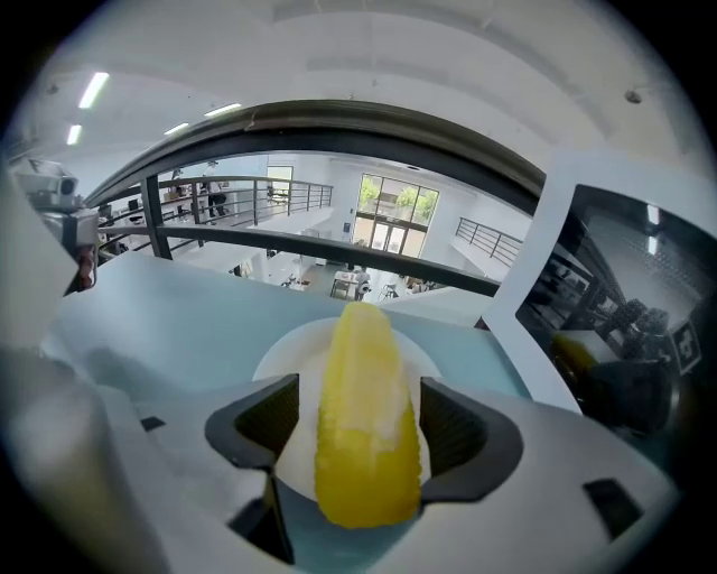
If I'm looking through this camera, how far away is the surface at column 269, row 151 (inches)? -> The depth is 8.1 inches.
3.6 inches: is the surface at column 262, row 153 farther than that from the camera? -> yes
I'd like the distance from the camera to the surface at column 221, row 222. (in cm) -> Close to 204.9 centimetres.
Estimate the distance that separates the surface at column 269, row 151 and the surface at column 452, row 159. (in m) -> Somewhere around 0.270 metres.
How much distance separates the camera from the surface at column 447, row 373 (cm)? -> It's about 15.0 centimetres away.
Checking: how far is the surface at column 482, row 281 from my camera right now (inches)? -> 10.6 inches from the camera.
